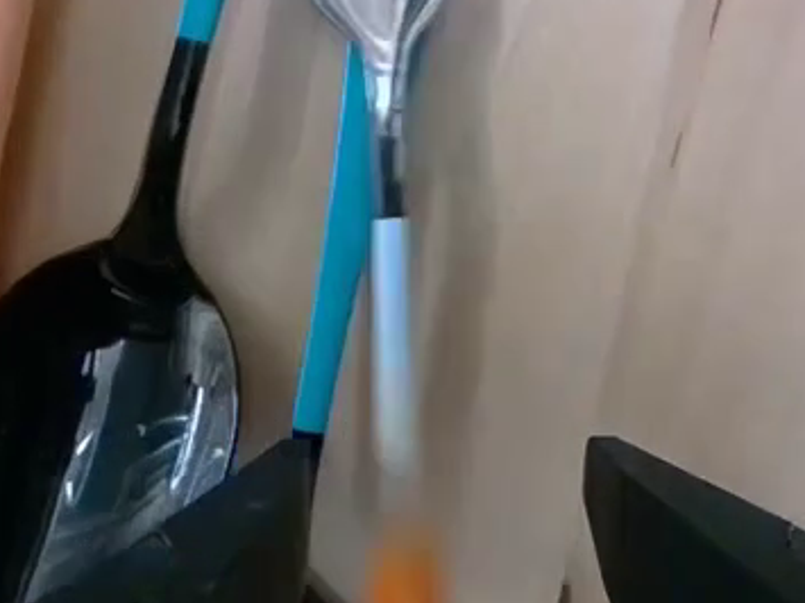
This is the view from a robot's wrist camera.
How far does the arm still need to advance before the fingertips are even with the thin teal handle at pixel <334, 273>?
The thin teal handle at pixel <334, 273> is 0.5 in ahead.
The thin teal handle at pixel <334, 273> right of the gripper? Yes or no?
no
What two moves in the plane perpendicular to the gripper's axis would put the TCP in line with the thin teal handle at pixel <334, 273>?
Aligning the claw with the thin teal handle at pixel <334, 273> in the gripper's own frame takes 0.7 in to the left and 1.1 in up.
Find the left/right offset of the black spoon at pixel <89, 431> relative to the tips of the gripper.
Close to 2.2 in to the left.
